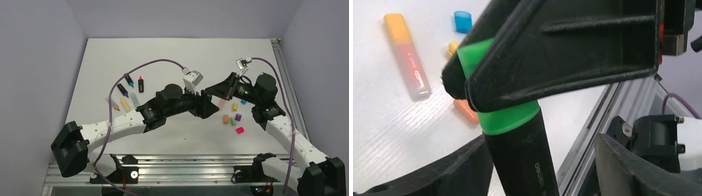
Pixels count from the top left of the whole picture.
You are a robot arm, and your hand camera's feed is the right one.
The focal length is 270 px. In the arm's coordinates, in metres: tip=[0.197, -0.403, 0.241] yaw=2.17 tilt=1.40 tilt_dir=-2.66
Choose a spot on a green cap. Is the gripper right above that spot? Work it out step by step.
Green cap: at (503, 114)
Where the gripper would land: (448, 195)
Gap right in the image: about -0.039 m (measured in the arm's xy plane; from this camera angle, the point appears right of the landing spot)
Gap up in the image: about -0.011 m (measured in the arm's xy plane; from this camera angle, the point appears above the landing spot)
Image right, in the arm's axes = (cos(yaw), sin(yaw)) = (cos(2.17), sin(2.17)) = (-0.564, 0.826)
Image up, in the arm's axes = (-sin(yaw), cos(yaw)) = (-0.826, -0.564)
Move = gap right * image right + gap up * image up = -0.039 * (-0.564, 0.826) + (-0.011) * (-0.826, -0.564) = (0.031, -0.026) m
New position = tip + move = (0.197, -0.403) + (0.031, -0.026) = (0.228, -0.429) m
Length of the move = sqrt(0.031^2 + (-0.026)^2) = 0.040 m
Lined up (within 0.02 m)? 0.040 >= 0.02, so no
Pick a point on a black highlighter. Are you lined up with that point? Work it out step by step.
Black highlighter: at (530, 192)
Where the gripper would land: (448, 195)
Gap right in the image: about -0.016 m (measured in the arm's xy plane; from this camera angle, the point appears right of the landing spot)
Gap up in the image: about -0.034 m
Image right, in the arm's axes = (cos(yaw), sin(yaw)) = (cos(2.17), sin(2.17)) = (-0.564, 0.826)
Image up, in the arm's axes = (-sin(yaw), cos(yaw)) = (-0.826, -0.564)
Move = gap right * image right + gap up * image up = -0.016 * (-0.564, 0.826) + (-0.034) * (-0.826, -0.564) = (0.037, 0.006) m
New position = tip + move = (0.197, -0.403) + (0.037, 0.006) = (0.234, -0.397) m
Length of the move = sqrt(0.037^2 + 0.006^2) = 0.037 m
Lined up (within 0.02 m)? 0.037 >= 0.02, so no
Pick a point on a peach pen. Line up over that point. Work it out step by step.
Peach pen: at (407, 54)
Where the gripper would land: (448, 195)
Gap right in the image: about -0.083 m
Gap up in the image: about 0.162 m
Image right, in the arm's axes = (cos(yaw), sin(yaw)) = (cos(2.17), sin(2.17)) = (-0.564, 0.826)
Image up, in the arm's axes = (-sin(yaw), cos(yaw)) = (-0.826, -0.564)
Move = gap right * image right + gap up * image up = -0.083 * (-0.564, 0.826) + 0.162 * (-0.826, -0.564) = (-0.087, -0.160) m
New position = tip + move = (0.197, -0.403) + (-0.087, -0.160) = (0.110, -0.563) m
Length of the move = sqrt((-0.087)^2 + (-0.160)^2) = 0.182 m
Lined up to begin with (within 0.02 m)? 0.182 >= 0.02, so no
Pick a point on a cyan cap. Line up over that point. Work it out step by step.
Cyan cap: at (462, 20)
Where the gripper would land: (448, 195)
Gap right in the image: about -0.027 m (measured in the arm's xy plane; from this camera angle, the point appears right of the landing spot)
Gap up in the image: about 0.252 m
Image right, in the arm's axes = (cos(yaw), sin(yaw)) = (cos(2.17), sin(2.17)) = (-0.564, 0.826)
Image up, in the arm's axes = (-sin(yaw), cos(yaw)) = (-0.826, -0.564)
Move = gap right * image right + gap up * image up = -0.027 * (-0.564, 0.826) + 0.252 * (-0.826, -0.564) = (-0.193, -0.164) m
New position = tip + move = (0.197, -0.403) + (-0.193, -0.164) = (0.004, -0.567) m
Length of the move = sqrt((-0.193)^2 + (-0.164)^2) = 0.253 m
Lined up to begin with (within 0.02 m)? 0.253 >= 0.02, so no
